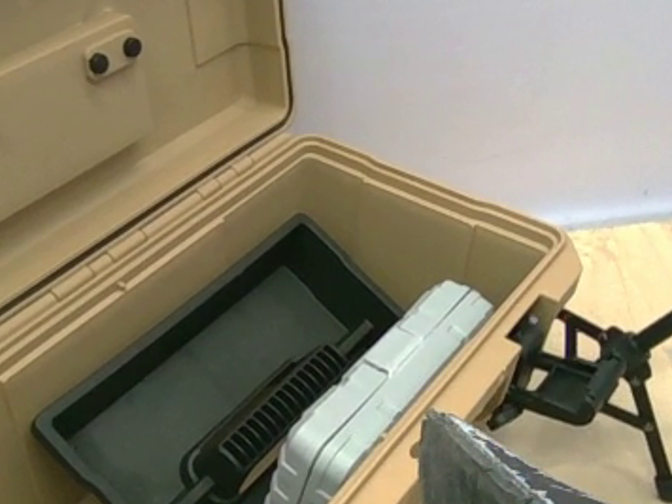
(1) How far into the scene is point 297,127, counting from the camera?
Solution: Approximately 74.1 cm.
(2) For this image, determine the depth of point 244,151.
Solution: Approximately 62.5 cm.
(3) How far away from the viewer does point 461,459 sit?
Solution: Approximately 12.3 cm.
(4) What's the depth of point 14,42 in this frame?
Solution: Approximately 45.8 cm.
